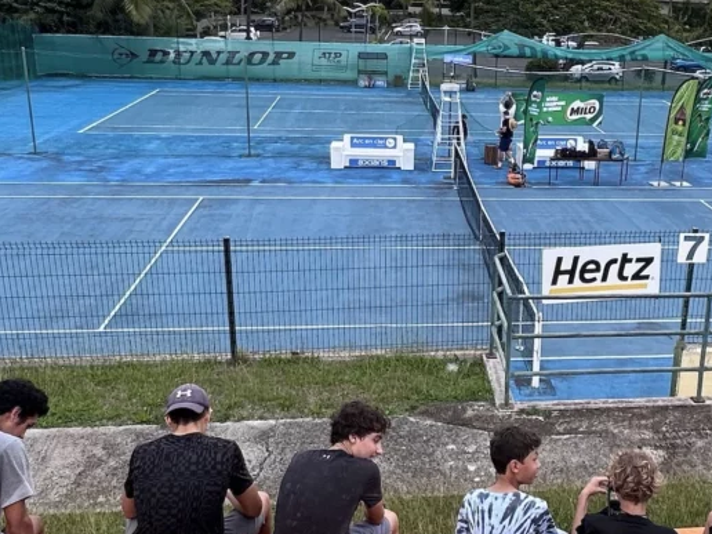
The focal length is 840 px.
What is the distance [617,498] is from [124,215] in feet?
50.1

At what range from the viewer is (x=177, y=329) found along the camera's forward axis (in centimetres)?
1222

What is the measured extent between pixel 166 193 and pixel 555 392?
11.7m

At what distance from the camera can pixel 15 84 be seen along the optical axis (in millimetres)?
35702

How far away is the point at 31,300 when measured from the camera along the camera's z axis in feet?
43.8

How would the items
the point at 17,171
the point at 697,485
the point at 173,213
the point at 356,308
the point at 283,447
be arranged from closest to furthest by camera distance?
the point at 697,485, the point at 283,447, the point at 356,308, the point at 173,213, the point at 17,171

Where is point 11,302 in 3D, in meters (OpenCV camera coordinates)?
(-4.94, 0.50, 13.31)

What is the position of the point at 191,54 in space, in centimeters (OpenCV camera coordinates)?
(-708, -939, 3826)

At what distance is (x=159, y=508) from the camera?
12.7ft

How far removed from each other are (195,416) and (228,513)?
96 centimetres

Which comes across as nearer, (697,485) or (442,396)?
(697,485)

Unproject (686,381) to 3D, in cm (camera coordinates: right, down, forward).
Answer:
(417, 146, 1014)

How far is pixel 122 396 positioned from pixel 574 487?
15.9 ft

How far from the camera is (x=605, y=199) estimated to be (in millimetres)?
18935

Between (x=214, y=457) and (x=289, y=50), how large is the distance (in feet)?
119

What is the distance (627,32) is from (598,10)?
2.50 meters

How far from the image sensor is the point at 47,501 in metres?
7.16

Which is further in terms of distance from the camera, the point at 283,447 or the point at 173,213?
the point at 173,213

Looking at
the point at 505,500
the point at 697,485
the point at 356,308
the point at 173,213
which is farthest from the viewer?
the point at 173,213

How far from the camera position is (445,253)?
1504 cm

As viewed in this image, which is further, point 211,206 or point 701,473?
point 211,206

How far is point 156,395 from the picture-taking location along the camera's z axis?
29.9ft

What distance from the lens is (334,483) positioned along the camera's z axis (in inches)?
157
